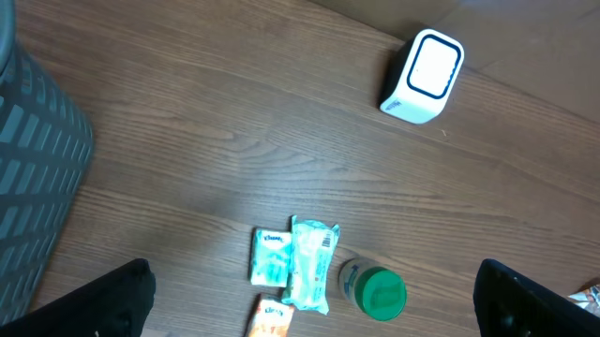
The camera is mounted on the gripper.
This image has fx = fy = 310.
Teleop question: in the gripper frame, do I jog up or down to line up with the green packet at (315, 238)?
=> down
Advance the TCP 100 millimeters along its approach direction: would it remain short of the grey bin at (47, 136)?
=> Yep
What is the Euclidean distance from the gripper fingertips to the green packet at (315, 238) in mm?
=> 355
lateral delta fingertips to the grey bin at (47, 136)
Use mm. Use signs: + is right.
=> -222
